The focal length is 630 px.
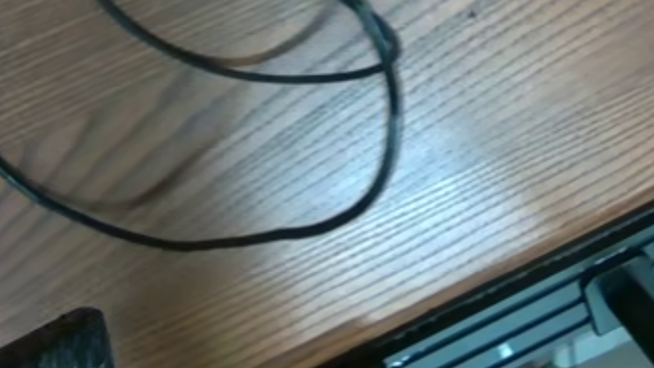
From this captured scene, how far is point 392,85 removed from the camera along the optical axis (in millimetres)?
314

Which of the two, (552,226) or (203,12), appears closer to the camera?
(203,12)

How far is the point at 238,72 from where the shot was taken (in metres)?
0.300

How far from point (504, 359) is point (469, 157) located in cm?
14.8

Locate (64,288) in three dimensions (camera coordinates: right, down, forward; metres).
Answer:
(-0.133, 0.053, 0.349)

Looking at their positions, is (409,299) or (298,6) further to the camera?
(409,299)

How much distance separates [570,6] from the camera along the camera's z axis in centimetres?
30.4

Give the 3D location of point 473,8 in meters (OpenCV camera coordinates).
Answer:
(0.073, -0.087, 0.299)

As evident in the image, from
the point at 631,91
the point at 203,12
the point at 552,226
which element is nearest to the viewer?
the point at 203,12

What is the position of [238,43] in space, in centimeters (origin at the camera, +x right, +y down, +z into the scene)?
(-4.0, -6.6, 29.4)

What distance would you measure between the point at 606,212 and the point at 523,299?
0.075m

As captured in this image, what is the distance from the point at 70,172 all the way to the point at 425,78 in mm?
178

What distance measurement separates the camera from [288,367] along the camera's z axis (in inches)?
15.79

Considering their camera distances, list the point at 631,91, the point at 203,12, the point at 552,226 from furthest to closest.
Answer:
the point at 552,226 → the point at 631,91 → the point at 203,12

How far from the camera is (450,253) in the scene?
1.230ft

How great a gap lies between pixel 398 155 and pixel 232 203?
9.0 centimetres

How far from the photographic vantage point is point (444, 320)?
38.9 centimetres

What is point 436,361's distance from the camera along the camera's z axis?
1.308 feet

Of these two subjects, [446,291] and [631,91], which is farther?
[446,291]

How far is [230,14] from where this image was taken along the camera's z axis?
0.941 feet

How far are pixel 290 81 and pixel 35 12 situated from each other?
112 millimetres

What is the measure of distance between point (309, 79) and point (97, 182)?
0.114 m

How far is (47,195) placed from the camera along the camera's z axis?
32.2 cm
